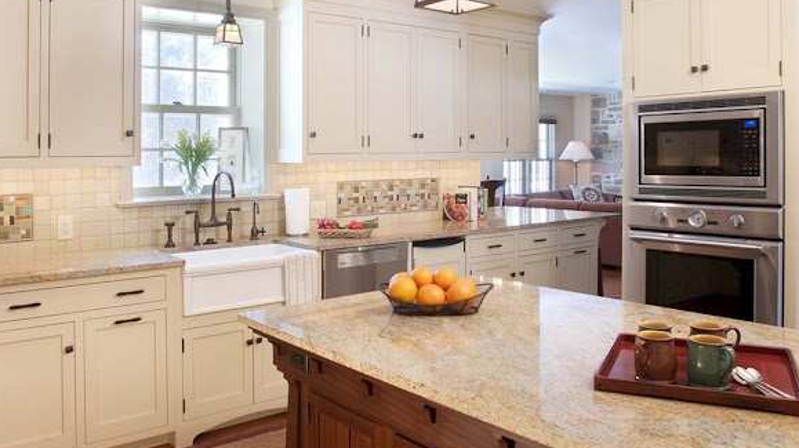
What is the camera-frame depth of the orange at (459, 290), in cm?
213.1
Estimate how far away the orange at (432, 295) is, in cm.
211.3
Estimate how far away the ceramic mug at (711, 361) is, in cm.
143.8
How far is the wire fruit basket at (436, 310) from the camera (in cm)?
214.6
